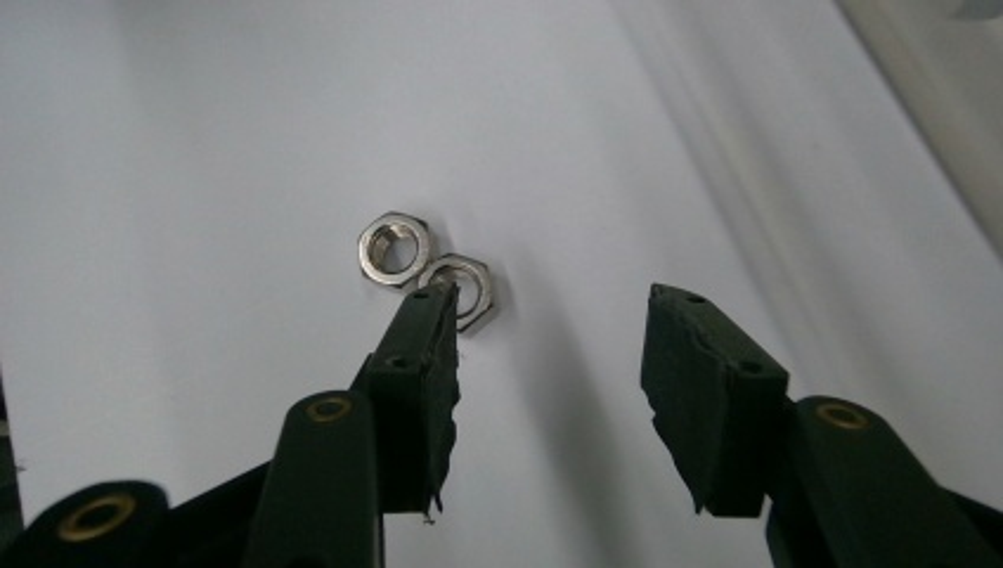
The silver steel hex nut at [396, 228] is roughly 2.3 centimetres across.
